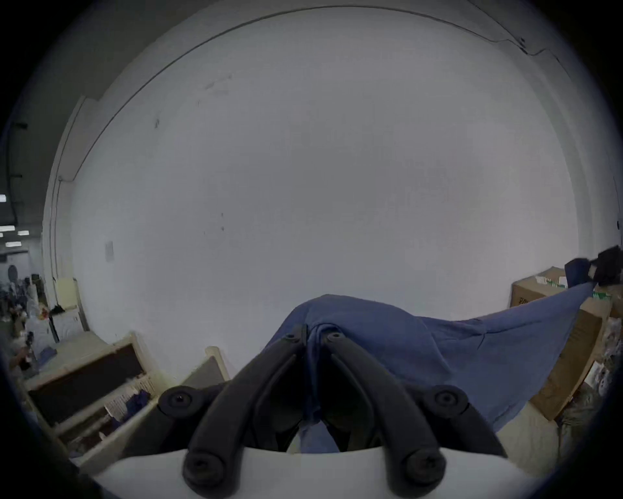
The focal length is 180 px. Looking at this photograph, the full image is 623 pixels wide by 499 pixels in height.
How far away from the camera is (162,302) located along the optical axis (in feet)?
2.567

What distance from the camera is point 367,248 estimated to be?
635 mm

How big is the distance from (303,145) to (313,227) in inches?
12.71

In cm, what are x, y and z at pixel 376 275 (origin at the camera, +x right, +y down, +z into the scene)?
(23.4, 9.0, 63.8)

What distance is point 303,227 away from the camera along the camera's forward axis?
660mm

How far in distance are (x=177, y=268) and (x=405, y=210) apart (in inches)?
40.59

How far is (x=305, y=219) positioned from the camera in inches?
25.87

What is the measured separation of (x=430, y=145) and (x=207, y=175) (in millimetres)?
953

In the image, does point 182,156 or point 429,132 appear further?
point 182,156

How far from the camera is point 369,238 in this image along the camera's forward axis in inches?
24.88

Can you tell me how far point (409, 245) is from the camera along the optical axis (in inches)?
24.11

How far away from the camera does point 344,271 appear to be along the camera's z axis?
65.3 centimetres

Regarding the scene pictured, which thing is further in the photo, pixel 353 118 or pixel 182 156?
pixel 182 156

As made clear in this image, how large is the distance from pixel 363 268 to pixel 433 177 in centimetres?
45.0

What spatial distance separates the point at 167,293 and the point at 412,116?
143.4 centimetres

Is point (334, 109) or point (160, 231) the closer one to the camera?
point (334, 109)

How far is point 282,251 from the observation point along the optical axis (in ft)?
2.222

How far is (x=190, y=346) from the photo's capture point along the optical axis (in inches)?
30.42

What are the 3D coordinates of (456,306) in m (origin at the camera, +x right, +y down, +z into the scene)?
(0.607, 0.236, 0.599)

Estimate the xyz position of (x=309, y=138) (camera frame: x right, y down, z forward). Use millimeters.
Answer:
(-10, -433, 630)

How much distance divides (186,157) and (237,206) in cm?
42.8
